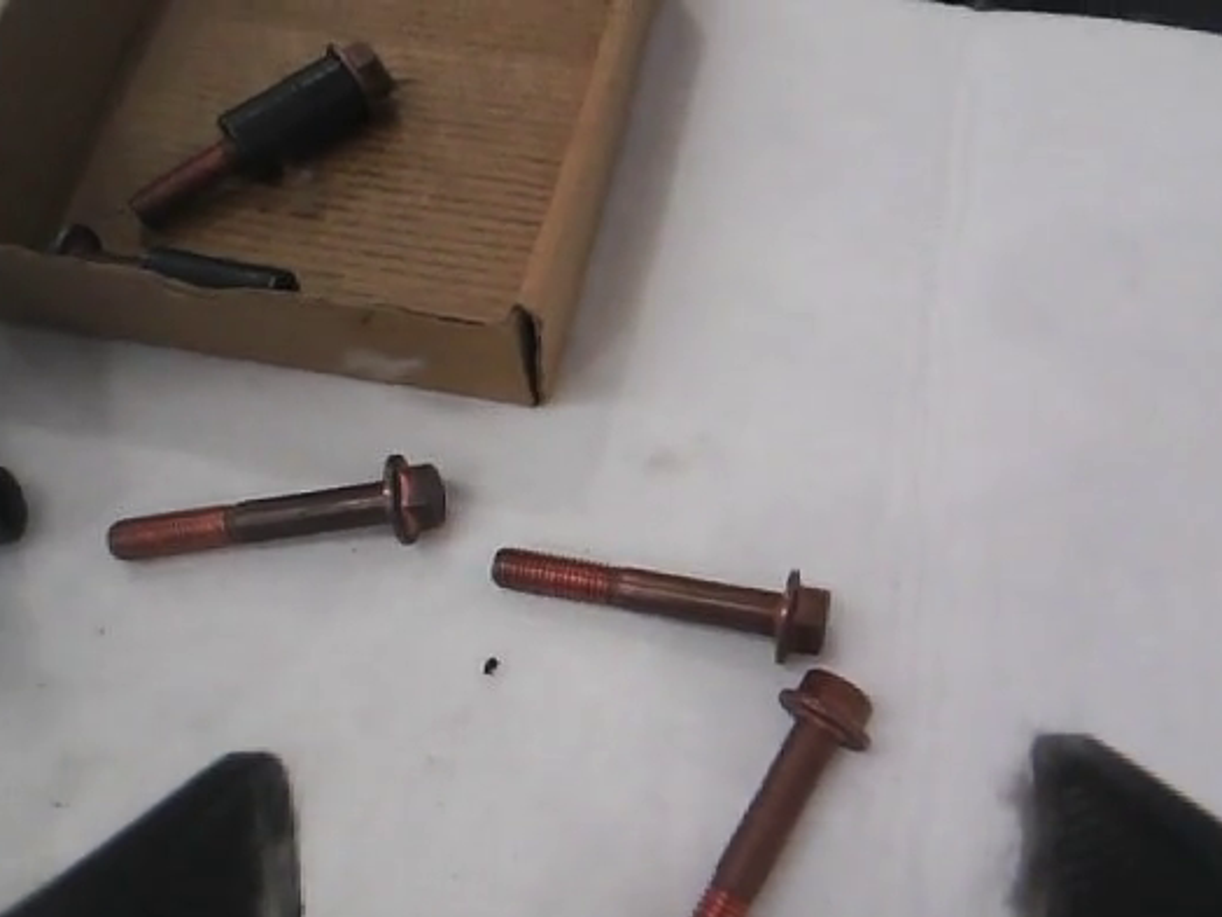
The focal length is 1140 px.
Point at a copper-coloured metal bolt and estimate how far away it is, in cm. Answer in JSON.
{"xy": [320, 103], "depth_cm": 29.8}
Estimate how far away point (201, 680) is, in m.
0.249
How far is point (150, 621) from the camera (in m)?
0.255
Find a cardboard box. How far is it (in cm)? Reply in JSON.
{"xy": [434, 239], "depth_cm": 29.6}
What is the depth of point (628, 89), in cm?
29.7
